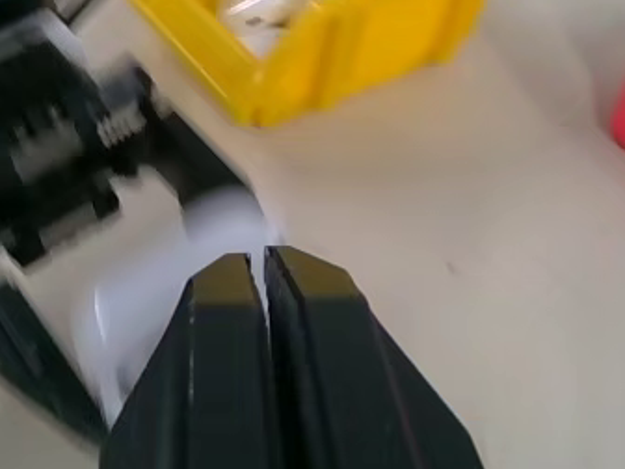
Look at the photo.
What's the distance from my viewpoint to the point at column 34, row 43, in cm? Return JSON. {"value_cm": 17.5}
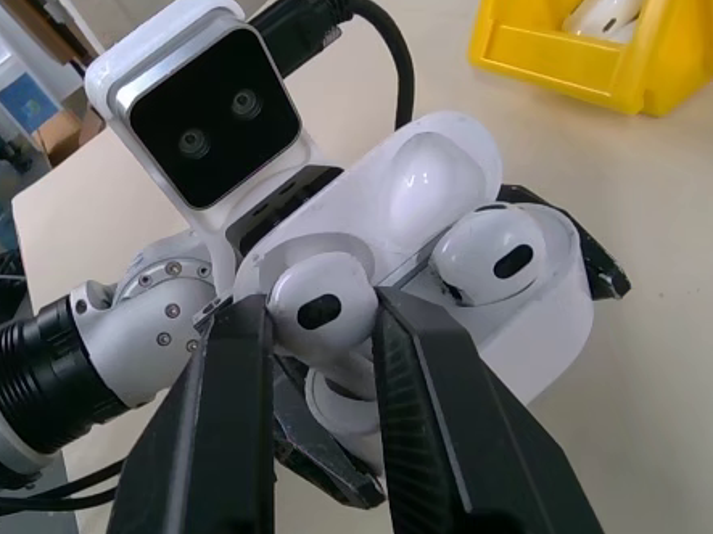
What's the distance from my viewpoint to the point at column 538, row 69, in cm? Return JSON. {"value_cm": 33.8}
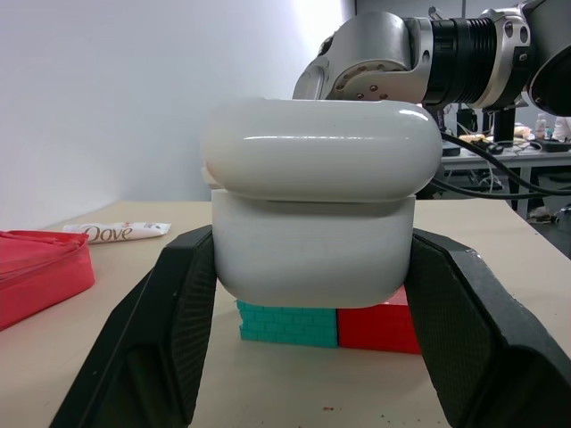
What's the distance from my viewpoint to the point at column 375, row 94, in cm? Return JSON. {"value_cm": 22.4}
